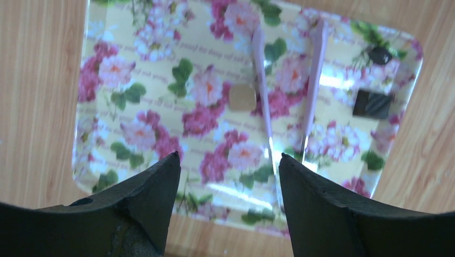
the flowered tray at pixel (166, 53) side relative to gripper (left/right) - left
sideways offset of the dark square at pixel (372, 106) from fingertips - 13.0 centimetres right
jaw tips to the dark square at pixel (372, 106) forward along the gripper's pointing direction - 7.0 centimetres
L/R offset from the jaws to the tan square at pixel (242, 92) - 1.1 centimetres right
forward reach from the gripper tips to the tan square at pixel (242, 92) - 8.6 centimetres
